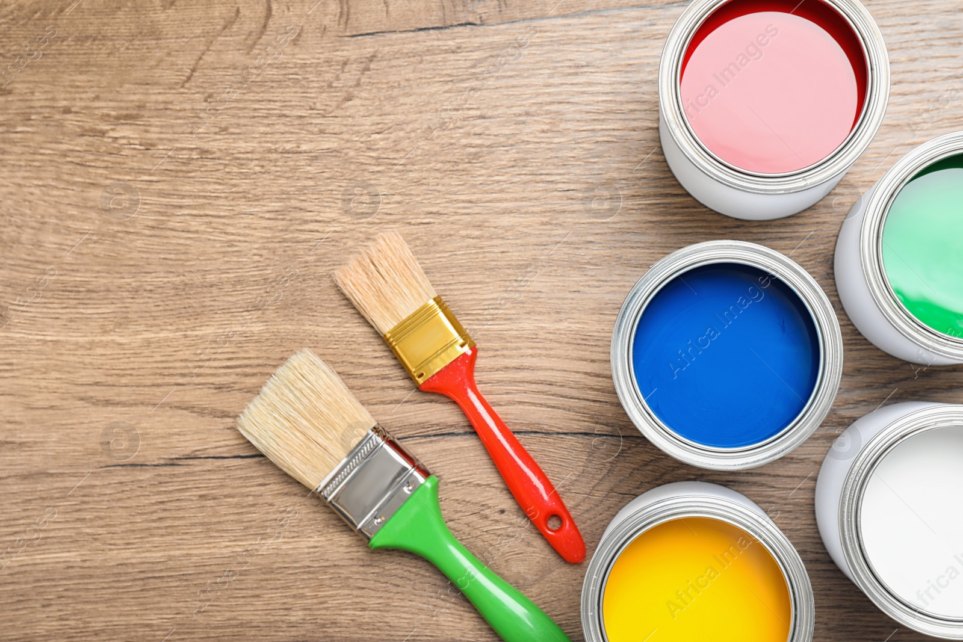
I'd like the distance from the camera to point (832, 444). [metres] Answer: 0.434 metres from the camera.
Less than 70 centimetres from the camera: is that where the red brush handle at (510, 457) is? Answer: Yes
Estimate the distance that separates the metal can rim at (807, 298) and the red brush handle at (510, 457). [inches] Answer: approx 6.4 inches
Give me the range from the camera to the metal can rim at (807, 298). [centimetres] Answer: 38.8 centimetres.
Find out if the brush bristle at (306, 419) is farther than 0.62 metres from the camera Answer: No
